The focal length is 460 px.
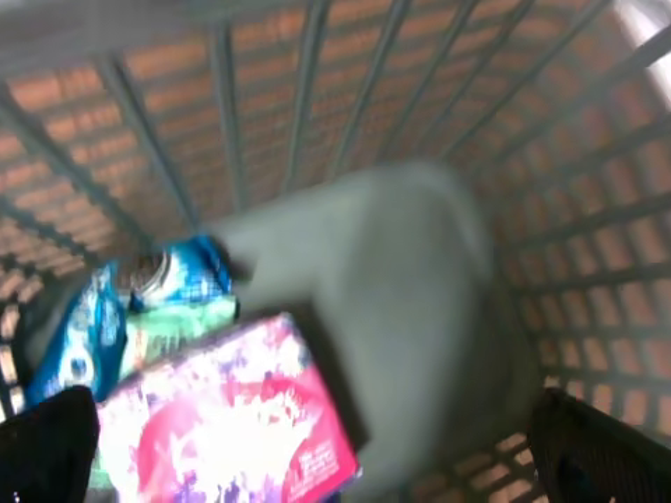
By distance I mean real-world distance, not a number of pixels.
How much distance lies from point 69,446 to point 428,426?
30.6 centimetres

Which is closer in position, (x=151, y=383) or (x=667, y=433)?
(x=151, y=383)

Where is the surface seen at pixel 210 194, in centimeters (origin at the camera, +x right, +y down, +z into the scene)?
(-7.9, -3.6, 28.1)

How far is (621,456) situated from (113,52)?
0.166 metres

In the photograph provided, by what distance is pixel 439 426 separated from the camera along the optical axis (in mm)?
351

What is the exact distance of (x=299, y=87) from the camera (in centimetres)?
20.9

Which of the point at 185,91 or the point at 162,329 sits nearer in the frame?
the point at 185,91

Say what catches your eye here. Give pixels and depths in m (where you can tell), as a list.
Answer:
- blue packet (99,333): 0.286 m
- grey mesh basket (587,182)
- pink packet (232,428): 0.257 m

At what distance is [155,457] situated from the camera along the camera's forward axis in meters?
0.241

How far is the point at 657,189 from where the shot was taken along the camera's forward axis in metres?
0.243

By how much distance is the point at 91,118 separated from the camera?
165 mm

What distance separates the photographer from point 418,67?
24.0cm

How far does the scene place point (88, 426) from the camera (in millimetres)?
95

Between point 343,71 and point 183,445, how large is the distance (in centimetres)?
21.3

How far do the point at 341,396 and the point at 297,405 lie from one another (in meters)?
0.072

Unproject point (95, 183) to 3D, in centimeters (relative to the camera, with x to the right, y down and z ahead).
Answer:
(-11.4, -3.2, 21.0)

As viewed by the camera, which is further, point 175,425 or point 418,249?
point 418,249

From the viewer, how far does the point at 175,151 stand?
0.214 metres
